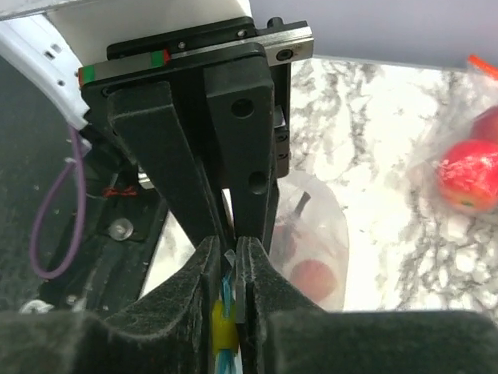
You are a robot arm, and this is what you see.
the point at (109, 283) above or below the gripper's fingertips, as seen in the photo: Below.
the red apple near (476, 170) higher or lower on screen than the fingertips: Higher.
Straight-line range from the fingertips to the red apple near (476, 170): 36.9 cm.
